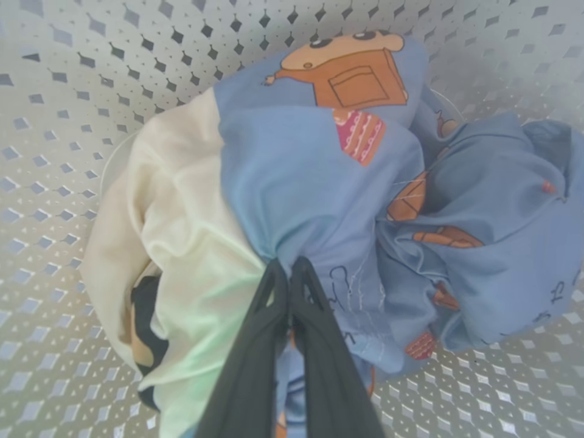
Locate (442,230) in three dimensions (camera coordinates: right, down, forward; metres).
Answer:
(0.059, 0.005, 0.119)

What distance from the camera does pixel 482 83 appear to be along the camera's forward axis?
0.15 m

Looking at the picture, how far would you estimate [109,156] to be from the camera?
0.459 feet

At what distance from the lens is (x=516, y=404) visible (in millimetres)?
153

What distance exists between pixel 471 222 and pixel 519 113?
0.08 metres

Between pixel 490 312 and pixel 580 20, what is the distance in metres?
0.12

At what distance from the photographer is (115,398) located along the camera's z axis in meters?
0.15

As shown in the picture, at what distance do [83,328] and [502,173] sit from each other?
0.617 ft

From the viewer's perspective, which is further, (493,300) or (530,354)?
(530,354)

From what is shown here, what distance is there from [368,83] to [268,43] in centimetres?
4.2

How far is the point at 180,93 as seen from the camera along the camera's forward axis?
0.13 meters

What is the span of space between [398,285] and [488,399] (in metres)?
0.10

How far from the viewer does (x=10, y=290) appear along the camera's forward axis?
0.11 metres

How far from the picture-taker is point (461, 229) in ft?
0.37

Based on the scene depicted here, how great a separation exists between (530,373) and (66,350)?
0.23 m

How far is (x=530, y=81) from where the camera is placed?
0.13 m

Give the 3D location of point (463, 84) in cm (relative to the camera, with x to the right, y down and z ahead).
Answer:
(8.8, -7.0, 15.1)

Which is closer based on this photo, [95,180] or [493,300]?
[493,300]

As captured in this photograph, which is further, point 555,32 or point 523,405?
point 523,405

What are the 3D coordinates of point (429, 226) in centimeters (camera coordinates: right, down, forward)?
(5.6, 0.3, 12.3)

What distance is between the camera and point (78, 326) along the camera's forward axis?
0.441ft
